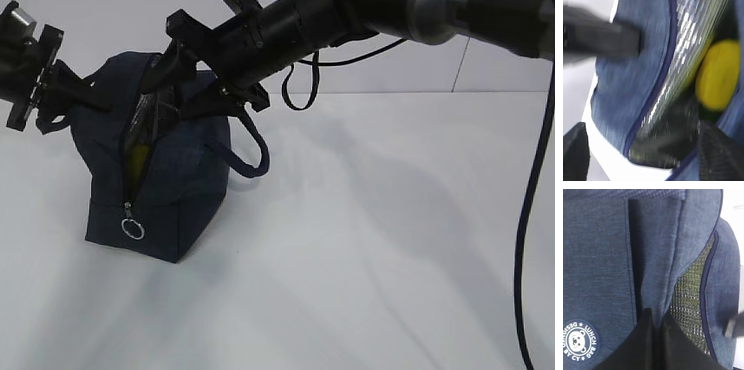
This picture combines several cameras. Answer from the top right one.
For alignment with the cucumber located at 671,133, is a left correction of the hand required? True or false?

false

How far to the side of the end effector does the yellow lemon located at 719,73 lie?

6.6 cm to the right

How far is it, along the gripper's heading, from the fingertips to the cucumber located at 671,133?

around 9.8 cm

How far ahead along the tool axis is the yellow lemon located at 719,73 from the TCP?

around 9.0 cm

